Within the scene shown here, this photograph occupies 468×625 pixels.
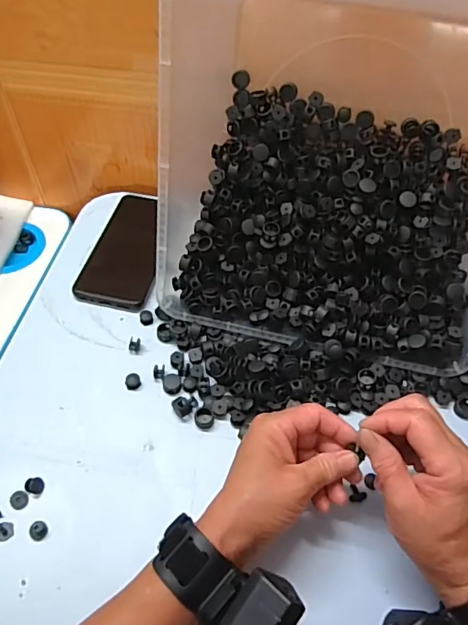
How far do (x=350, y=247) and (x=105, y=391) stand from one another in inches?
10.48

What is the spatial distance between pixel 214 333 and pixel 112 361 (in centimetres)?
10.0

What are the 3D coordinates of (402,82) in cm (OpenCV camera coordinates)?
(16.2, -22.0, 47.5)

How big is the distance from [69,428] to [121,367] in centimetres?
7.2

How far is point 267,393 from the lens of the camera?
43.6 cm

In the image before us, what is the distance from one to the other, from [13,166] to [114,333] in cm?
32.9

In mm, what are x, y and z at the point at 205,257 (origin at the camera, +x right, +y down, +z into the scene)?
(-28, -54, 489)

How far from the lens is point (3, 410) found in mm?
427

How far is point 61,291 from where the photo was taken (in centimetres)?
51.6

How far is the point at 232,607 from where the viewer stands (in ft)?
0.981

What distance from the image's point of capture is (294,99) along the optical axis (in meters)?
0.483

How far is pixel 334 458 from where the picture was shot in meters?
0.353

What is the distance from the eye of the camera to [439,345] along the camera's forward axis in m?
0.443

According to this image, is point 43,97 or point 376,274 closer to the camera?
point 376,274

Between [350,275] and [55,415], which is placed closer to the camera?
[55,415]

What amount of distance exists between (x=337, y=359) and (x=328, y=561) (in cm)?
16.5

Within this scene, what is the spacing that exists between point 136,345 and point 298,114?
0.897 ft

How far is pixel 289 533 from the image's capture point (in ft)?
1.259

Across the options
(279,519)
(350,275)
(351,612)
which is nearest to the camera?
(279,519)

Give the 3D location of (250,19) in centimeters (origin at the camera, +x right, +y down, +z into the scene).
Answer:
(1.5, -27.1, 46.0)

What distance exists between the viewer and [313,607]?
35.9 cm

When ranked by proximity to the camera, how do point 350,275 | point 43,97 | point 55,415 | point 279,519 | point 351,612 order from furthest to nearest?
point 43,97, point 350,275, point 55,415, point 351,612, point 279,519

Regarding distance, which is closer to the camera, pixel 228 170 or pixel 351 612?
pixel 351 612
